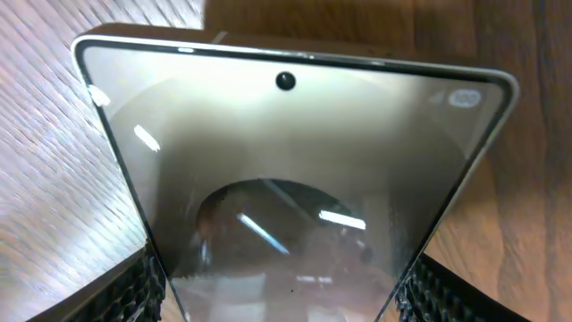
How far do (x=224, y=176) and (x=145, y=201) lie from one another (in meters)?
0.027

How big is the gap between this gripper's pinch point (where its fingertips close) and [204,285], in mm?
32

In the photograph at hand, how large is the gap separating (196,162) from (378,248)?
0.058m

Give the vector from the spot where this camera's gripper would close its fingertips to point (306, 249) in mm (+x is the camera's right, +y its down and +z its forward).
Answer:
(6, -6, -5)

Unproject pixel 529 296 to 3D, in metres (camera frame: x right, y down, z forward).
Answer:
(0.105, 0.059, 0.125)

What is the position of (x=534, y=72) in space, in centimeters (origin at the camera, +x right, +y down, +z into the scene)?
(6.9, -2.5, 8.1)

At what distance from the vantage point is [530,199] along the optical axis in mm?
101

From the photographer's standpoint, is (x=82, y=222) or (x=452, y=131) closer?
(x=452, y=131)

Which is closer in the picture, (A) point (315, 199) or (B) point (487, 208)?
(A) point (315, 199)

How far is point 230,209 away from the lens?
83 millimetres

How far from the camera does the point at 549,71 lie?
8.0 cm

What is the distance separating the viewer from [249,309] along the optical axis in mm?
109

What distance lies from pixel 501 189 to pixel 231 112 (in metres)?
0.096

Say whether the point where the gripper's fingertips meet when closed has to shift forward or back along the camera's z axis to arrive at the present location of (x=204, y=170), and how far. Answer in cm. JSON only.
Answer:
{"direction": "back", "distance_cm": 2.0}

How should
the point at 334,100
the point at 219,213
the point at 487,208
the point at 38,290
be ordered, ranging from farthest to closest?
the point at 38,290 → the point at 487,208 → the point at 219,213 → the point at 334,100

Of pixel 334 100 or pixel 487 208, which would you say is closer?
pixel 334 100

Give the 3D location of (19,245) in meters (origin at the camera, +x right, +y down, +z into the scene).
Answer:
(-0.121, 0.038, 0.129)

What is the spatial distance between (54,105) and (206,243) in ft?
0.223

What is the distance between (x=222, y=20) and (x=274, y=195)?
50 mm

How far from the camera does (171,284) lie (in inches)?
4.13

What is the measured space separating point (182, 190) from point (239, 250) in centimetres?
2.8

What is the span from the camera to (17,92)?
9.3cm

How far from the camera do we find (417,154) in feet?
0.221

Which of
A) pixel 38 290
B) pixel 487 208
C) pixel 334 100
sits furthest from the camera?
pixel 38 290

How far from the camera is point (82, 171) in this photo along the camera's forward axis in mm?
107

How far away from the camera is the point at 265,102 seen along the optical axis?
6.3 cm

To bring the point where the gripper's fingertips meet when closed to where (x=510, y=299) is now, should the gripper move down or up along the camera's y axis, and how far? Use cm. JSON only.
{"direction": "down", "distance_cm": 2.7}
